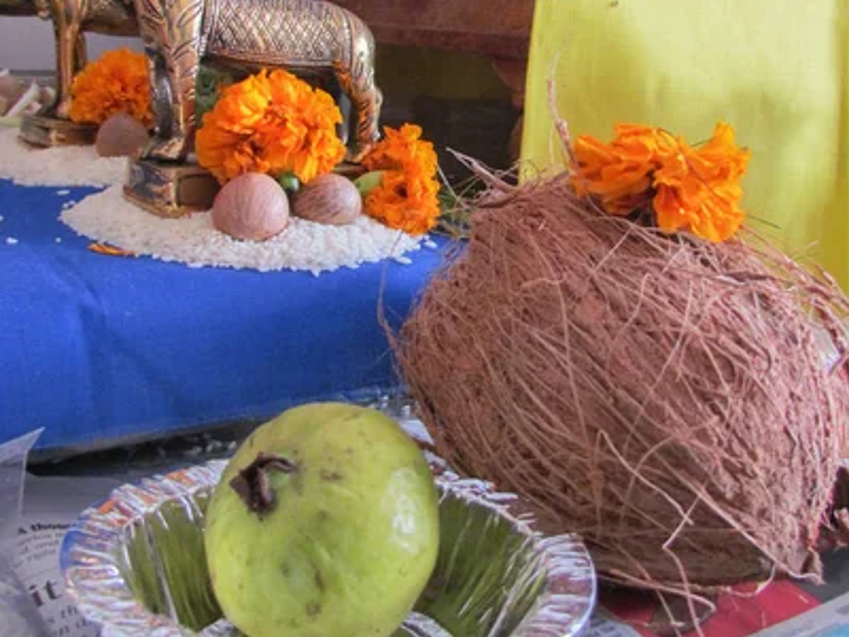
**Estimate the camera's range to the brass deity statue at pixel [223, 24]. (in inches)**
21.2 in.

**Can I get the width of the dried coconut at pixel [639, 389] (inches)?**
3.7 in, roughly.

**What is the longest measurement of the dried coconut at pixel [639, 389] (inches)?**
I'd guess 5.4 in.

